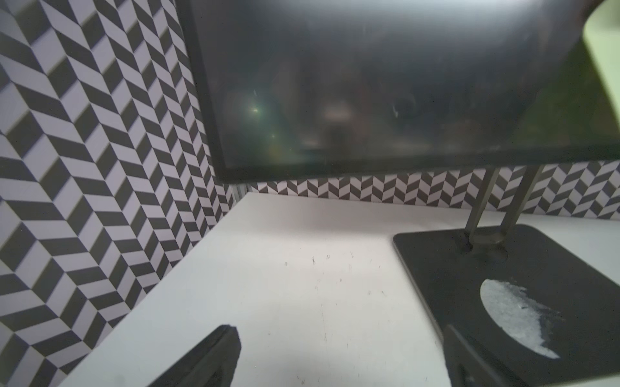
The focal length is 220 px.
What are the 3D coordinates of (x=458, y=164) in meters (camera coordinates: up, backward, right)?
(0.020, -0.127, 0.079)

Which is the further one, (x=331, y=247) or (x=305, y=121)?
(x=331, y=247)

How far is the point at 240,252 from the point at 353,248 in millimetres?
172

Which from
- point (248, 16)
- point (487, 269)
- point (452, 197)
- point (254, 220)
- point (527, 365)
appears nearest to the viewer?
point (248, 16)

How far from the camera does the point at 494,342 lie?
21.5cm

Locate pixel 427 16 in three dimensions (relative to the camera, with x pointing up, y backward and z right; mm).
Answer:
(84, -104, 50)

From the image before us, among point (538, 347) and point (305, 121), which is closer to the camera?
point (305, 121)

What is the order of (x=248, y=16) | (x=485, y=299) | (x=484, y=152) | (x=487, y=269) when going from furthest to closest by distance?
(x=487, y=269) > (x=485, y=299) > (x=484, y=152) > (x=248, y=16)

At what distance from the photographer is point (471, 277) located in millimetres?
278

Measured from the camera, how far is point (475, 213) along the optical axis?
29.9 cm

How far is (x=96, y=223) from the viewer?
0.242 m

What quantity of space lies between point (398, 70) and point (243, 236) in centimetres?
32.5

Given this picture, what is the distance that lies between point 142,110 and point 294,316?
1.031 feet

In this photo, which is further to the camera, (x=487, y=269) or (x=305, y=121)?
(x=487, y=269)

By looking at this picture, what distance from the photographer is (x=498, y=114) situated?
117mm

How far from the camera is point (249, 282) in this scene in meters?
0.282

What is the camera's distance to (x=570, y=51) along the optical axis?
107 millimetres

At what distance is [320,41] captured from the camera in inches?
4.25

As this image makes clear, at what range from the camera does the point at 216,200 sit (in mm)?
428

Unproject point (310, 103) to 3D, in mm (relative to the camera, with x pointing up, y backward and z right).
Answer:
(49, -116, -6)

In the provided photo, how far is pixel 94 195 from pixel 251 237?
0.627 ft

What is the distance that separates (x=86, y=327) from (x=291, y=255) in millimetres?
235

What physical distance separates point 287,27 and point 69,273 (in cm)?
30.7
